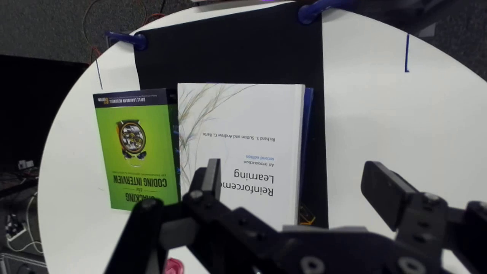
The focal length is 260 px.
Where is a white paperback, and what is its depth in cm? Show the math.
Location: (241, 119)
Opposite edges: (180, 156), (300, 157)
Apparent size = sqrt((300 - 180)^2 + (157 - 156)^2) = 120 px
Actual size: about 18.5 cm
Distance from the camera = focal length * actual size / apparent size = 260 * 18.5 / 120 = 40.1 cm
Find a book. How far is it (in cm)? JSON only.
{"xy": [137, 112], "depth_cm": 51.7}
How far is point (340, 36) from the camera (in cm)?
42.4
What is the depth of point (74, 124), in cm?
64.6
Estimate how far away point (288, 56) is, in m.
0.454
